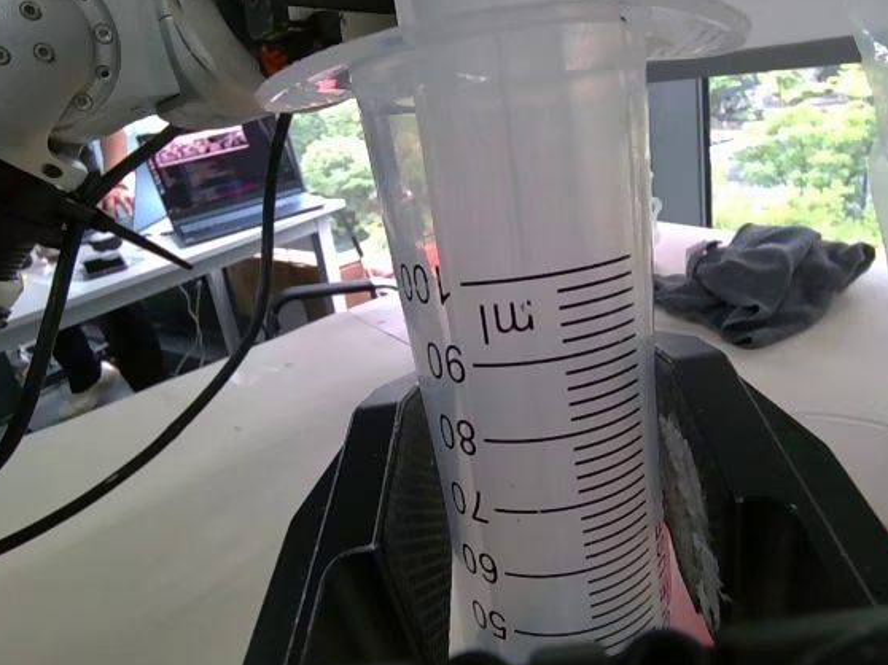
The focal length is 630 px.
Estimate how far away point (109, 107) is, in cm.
20.9
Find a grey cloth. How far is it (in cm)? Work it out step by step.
Position in the image: (763, 287)
Opposite edges: (681, 317), (855, 243)
Apparent size = sqrt((855 - 681)^2 + (317 - 243)^2) = 189 px
Physical size ≈ 15.3 cm
Distance = focal length * physical size / apparent size = 630 * 15.3 / 189 = 51.0 cm
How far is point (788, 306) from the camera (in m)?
0.492
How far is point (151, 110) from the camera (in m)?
0.217
